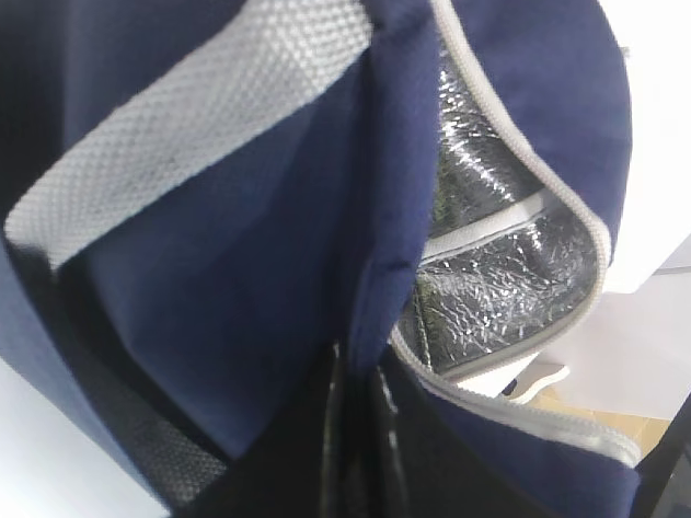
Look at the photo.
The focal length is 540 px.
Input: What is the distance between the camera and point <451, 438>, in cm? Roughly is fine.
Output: 8 cm, roughly.
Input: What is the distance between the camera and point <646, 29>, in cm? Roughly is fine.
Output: 57 cm, roughly.
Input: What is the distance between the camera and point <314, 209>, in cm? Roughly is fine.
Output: 12 cm, roughly.
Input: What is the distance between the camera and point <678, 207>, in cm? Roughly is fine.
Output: 55 cm, roughly.
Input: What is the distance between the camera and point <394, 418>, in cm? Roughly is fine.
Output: 9 cm, roughly.
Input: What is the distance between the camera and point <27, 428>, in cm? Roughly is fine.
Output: 22 cm, roughly.
